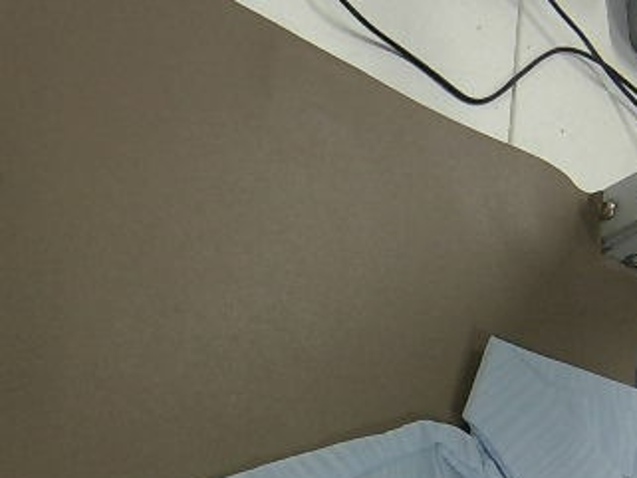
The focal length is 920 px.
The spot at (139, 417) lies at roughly 27.3 cm from the camera.
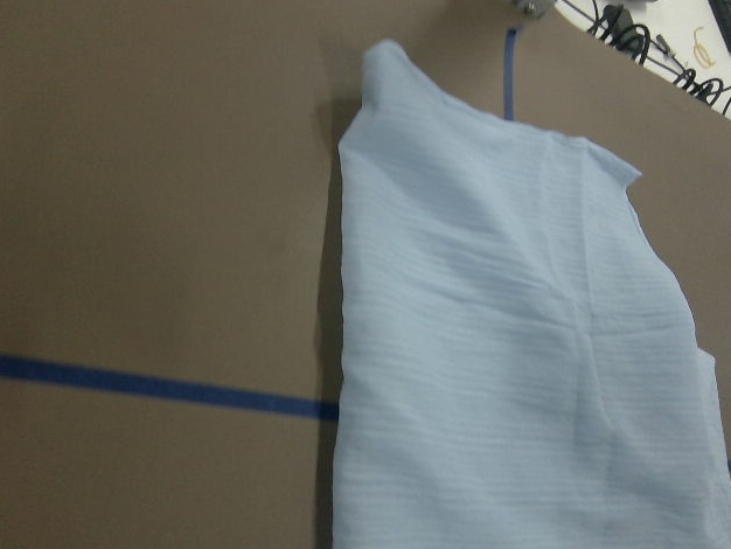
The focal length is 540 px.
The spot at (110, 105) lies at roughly 29.1 cm from the camera.
